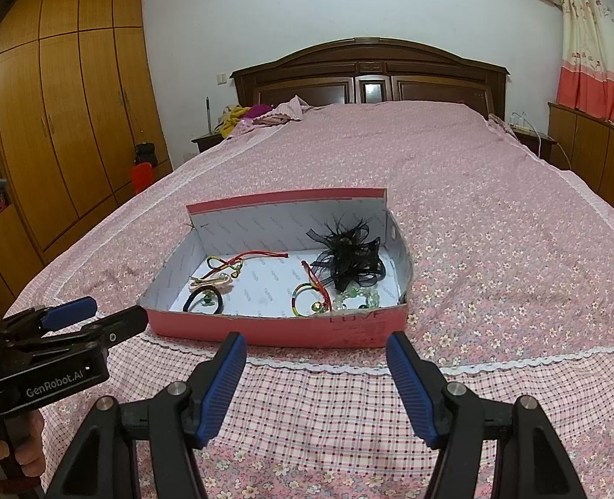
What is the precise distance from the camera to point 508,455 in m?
0.04

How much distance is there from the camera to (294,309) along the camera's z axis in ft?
0.90

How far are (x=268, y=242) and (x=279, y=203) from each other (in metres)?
0.07

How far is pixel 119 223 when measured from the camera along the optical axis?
611 mm

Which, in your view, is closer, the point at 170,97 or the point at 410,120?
the point at 410,120

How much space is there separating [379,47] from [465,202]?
170.8 centimetres

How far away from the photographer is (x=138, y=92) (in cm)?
172.5

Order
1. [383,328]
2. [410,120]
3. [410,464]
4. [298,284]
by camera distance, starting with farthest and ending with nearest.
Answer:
[410,120] → [298,284] → [383,328] → [410,464]

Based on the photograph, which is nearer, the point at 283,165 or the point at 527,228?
the point at 527,228

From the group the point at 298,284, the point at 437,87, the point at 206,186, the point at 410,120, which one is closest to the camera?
the point at 298,284

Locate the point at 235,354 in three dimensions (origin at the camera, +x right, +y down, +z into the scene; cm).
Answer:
(-2.9, 4.1, 9.7)

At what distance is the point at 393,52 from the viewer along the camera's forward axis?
1.44 metres

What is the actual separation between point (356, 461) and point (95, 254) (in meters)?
0.62

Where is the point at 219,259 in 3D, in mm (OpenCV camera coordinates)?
(-131, 13, 385)

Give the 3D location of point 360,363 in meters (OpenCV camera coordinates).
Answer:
(0.046, 0.097, 0.211)

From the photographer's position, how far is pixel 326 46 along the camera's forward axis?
150.8 cm

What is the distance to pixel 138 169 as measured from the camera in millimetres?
1623

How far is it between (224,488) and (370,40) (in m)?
2.13

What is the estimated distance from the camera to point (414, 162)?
0.62 metres

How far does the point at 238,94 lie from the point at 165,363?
215.7 centimetres

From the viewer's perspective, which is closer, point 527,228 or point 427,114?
point 527,228

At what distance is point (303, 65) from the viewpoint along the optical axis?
1637 millimetres

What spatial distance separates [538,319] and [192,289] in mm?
411
